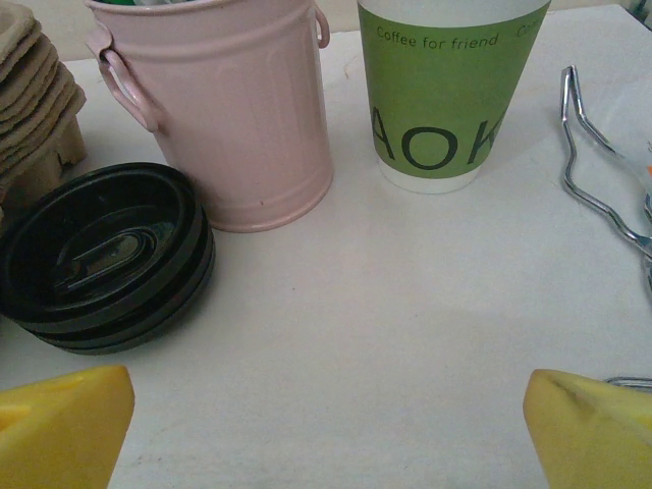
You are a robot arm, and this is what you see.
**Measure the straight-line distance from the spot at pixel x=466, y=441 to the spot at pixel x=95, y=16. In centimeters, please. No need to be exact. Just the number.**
21

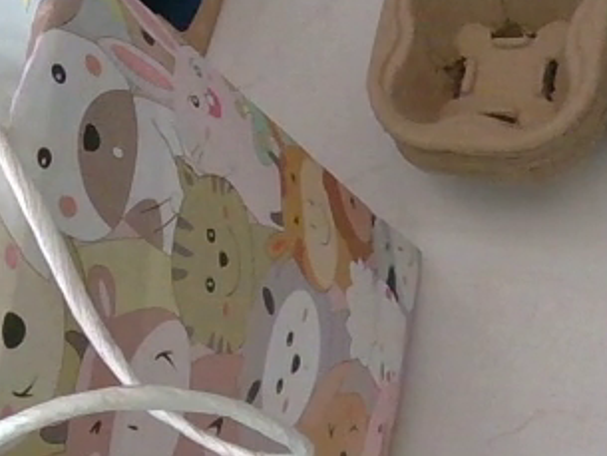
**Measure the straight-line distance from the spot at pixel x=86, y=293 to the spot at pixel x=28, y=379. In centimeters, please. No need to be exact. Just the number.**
2

